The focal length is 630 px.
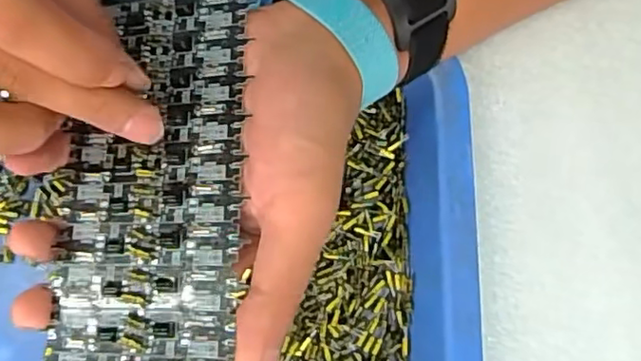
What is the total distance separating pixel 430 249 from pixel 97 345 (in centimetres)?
15.4

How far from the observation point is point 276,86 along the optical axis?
231 mm

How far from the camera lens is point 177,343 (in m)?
0.226

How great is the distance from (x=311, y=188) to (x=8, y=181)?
0.177 m

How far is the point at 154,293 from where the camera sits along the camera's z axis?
0.231 metres

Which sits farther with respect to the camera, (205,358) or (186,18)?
(186,18)

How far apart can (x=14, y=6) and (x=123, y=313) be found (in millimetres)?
117

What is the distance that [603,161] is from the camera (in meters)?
0.334

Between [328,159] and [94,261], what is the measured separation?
98 millimetres

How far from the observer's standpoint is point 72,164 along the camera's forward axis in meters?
0.250

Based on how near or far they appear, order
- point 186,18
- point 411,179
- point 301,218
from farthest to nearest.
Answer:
point 411,179 → point 186,18 → point 301,218

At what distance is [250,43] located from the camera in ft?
0.803

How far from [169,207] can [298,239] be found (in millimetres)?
54

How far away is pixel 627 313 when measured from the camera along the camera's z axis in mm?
327

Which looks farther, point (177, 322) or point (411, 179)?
point (411, 179)

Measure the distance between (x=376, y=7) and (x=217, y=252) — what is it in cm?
11.4

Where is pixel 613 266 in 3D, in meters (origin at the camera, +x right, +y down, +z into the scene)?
(0.143, 0.041, 0.325)

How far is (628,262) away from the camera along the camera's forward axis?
326 millimetres

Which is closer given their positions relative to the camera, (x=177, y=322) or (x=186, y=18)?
(x=177, y=322)

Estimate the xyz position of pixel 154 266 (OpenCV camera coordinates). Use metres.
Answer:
(-0.063, 0.032, 0.234)

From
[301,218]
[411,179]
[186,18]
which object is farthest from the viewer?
[411,179]

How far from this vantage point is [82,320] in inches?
9.25

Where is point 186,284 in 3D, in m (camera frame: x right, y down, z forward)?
(-0.050, 0.038, 0.230)
